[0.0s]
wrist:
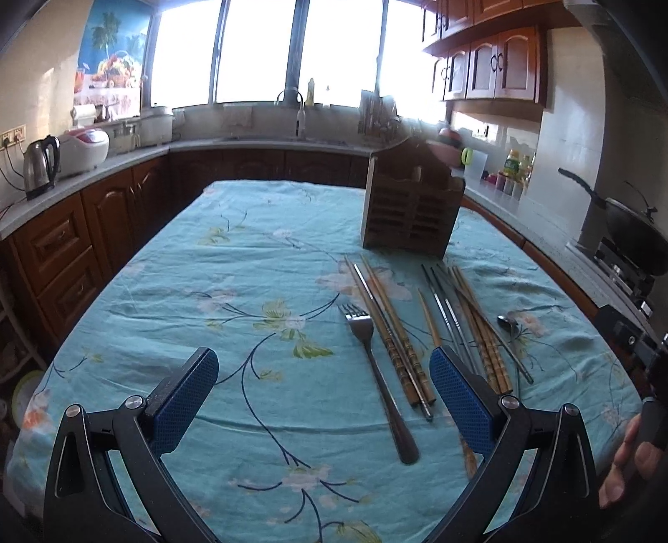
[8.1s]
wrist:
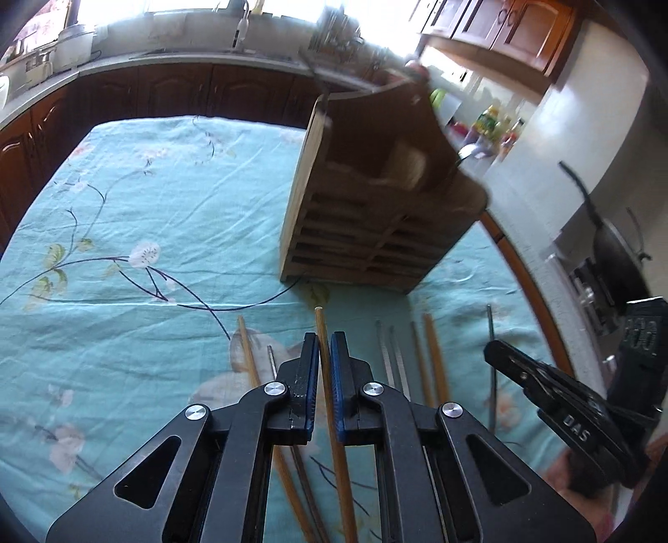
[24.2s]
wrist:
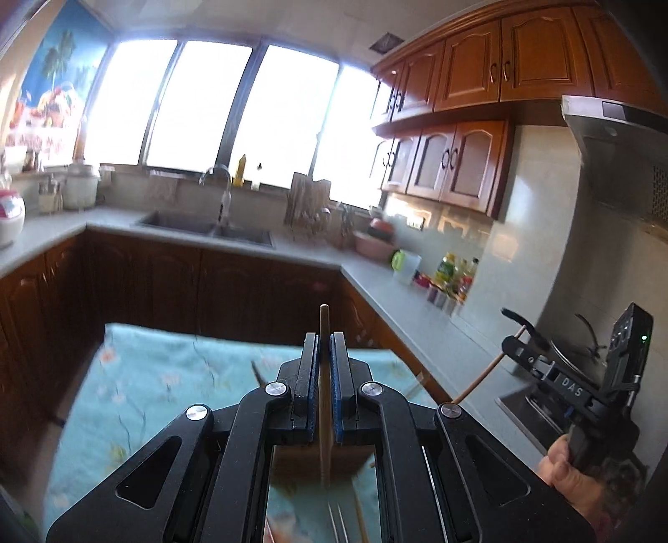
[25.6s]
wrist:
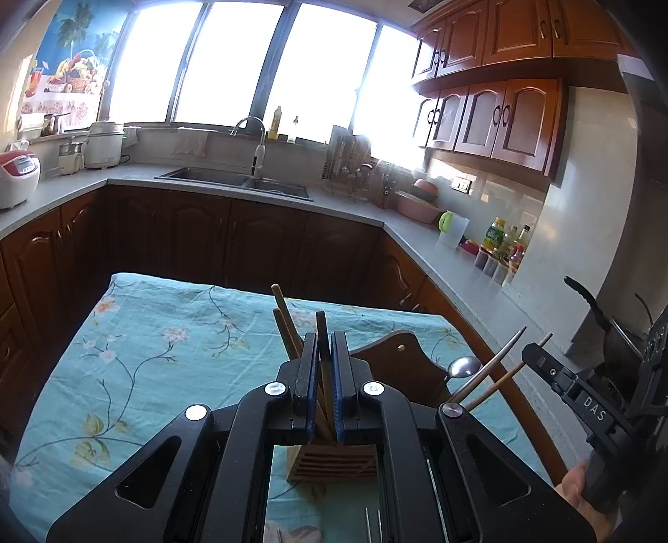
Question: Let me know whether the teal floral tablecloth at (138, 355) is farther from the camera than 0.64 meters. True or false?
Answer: false

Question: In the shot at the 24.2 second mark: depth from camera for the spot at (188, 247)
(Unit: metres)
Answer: 1.11

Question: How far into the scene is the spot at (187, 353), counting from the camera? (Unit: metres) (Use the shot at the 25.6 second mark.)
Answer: 0.33

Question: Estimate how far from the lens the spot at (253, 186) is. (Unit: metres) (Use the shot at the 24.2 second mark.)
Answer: 1.63

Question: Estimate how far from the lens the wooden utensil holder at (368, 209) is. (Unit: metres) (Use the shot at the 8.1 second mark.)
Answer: 0.17

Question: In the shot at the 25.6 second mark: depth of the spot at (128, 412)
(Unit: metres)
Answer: 0.21

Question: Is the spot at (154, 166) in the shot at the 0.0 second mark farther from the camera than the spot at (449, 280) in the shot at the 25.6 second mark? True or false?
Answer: true

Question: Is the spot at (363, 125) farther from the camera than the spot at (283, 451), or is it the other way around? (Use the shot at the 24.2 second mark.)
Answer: spot at (363, 125)

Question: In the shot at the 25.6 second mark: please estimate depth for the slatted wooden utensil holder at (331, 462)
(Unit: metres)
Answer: 0.18

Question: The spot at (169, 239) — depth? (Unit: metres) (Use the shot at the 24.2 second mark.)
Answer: 1.07

